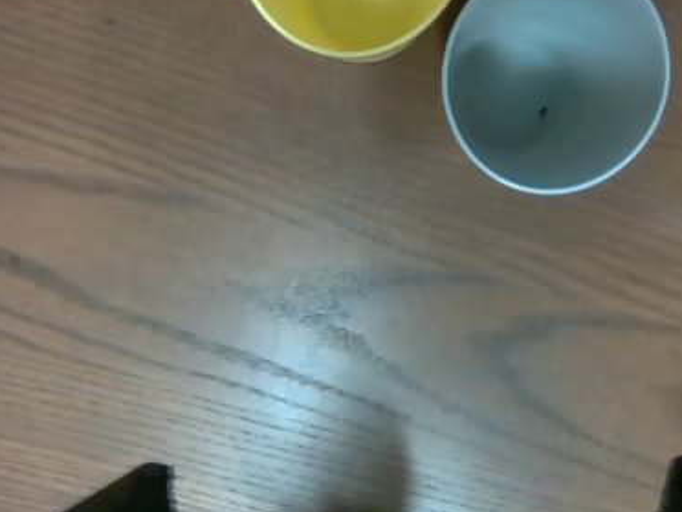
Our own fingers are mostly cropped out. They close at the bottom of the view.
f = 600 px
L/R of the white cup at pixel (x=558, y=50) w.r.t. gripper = Right
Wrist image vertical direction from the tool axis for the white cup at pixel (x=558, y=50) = Up
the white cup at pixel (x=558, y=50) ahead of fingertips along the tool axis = 216 mm
